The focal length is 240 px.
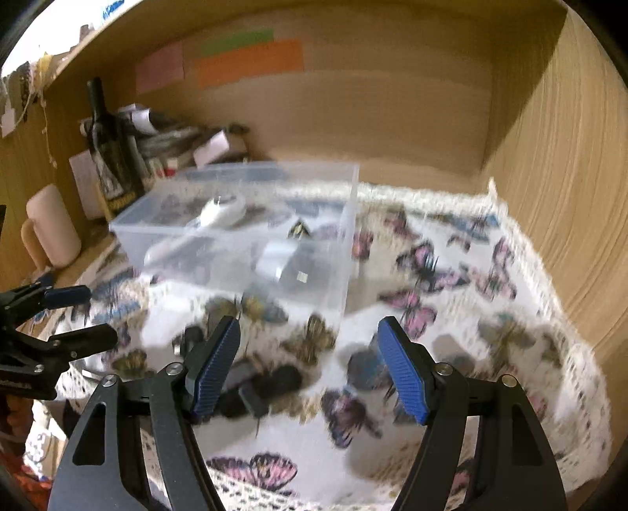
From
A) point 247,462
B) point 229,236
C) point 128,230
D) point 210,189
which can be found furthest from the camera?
point 210,189

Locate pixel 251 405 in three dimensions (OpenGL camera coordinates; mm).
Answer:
(-33, -84, -121)

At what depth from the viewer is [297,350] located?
17.4cm

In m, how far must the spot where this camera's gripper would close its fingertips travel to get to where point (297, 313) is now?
0.071

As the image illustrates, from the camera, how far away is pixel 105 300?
0.211m

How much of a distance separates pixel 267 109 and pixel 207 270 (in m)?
0.309

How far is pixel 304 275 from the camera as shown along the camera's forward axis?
177 millimetres

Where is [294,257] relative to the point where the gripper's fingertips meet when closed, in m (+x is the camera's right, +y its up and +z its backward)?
(-0.010, 0.039, -0.038)

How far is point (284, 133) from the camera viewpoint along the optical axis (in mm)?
379

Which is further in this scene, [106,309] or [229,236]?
[106,309]

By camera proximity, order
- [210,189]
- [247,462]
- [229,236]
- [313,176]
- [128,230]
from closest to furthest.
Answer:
[247,462]
[229,236]
[128,230]
[313,176]
[210,189]

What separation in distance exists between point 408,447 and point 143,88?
682 mm

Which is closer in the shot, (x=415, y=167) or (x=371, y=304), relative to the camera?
(x=371, y=304)

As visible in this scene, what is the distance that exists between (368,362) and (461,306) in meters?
0.105

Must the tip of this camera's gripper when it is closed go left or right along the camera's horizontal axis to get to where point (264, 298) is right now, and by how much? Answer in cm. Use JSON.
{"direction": "left", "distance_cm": 4.0}

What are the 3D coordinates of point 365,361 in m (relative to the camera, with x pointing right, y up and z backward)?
(0.042, -0.073, -0.162)

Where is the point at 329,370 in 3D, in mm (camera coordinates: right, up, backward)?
(15, -78, -159)

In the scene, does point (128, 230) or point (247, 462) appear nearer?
point (247, 462)

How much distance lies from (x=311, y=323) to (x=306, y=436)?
9.1cm

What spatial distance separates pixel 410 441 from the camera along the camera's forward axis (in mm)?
109

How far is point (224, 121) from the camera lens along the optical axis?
1.241ft

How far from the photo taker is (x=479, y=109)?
26.1 cm

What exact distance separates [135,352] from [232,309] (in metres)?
0.105

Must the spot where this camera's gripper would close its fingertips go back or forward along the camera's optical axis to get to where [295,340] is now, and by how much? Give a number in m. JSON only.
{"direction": "forward", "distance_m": 0.051}

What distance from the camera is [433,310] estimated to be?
0.190m

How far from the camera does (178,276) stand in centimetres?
22.5

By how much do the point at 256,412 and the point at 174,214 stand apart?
317mm
